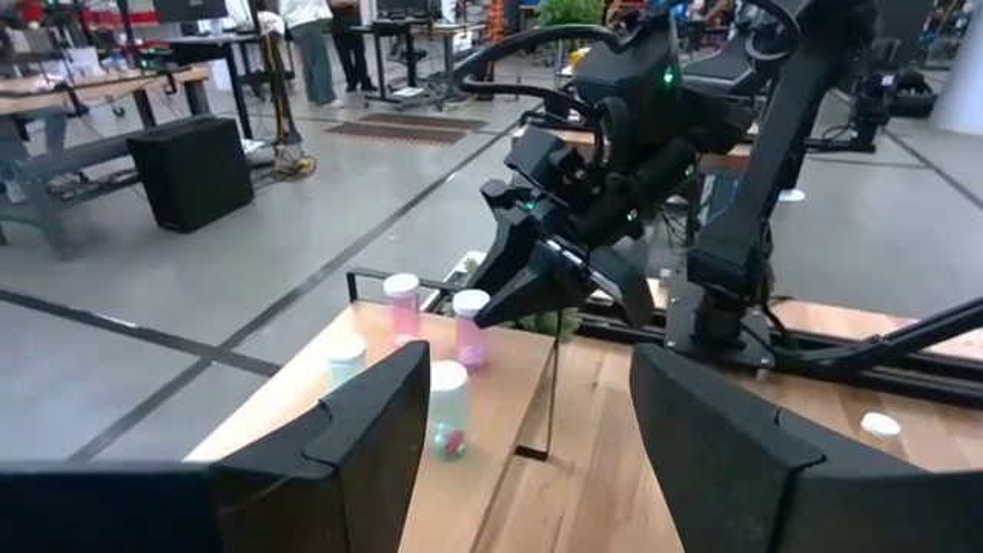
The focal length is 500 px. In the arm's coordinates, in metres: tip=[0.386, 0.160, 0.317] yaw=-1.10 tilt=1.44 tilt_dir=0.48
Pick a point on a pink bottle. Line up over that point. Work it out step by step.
Pink bottle: at (469, 298)
Going straight down, the gripper lands: below the image
Error right in the image ≈ -0.034 m
Error up in the image ≈ 0.234 m
Image right, in the arm's axes = (cos(yaw), sin(yaw)) = (cos(-1.10), sin(-1.10)) = (0.454, -0.891)
Image up, in the arm's axes = (-sin(yaw), cos(yaw)) = (0.891, 0.454)
Move = error right × image right + error up × image up = -0.034 × (0.454, -0.891) + 0.234 × (0.891, 0.454) = (0.193, 0.137) m
Target = tip + move = (0.386, 0.160) + (0.193, 0.137) = (0.579, 0.297) m
Distance to move = √(0.193² + 0.137²) = 0.237 m
Lined up before moving (within 0.02 m)? 0.237 ≥ 0.02, so no
